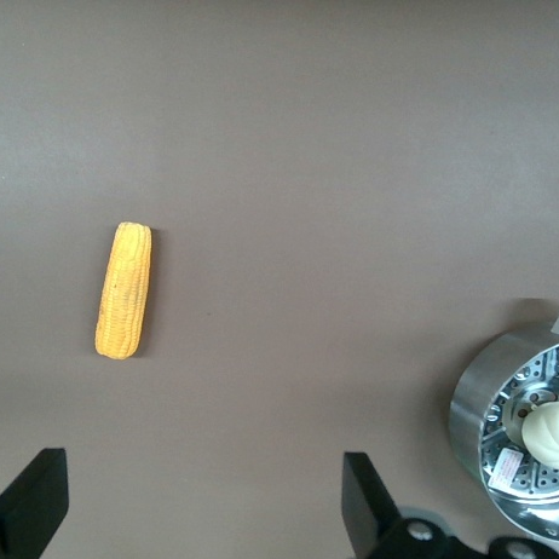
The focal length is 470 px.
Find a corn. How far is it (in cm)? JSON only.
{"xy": [125, 289], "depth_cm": 51.0}
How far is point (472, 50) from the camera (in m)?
0.518
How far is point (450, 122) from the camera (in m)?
0.529
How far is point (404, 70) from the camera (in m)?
0.522
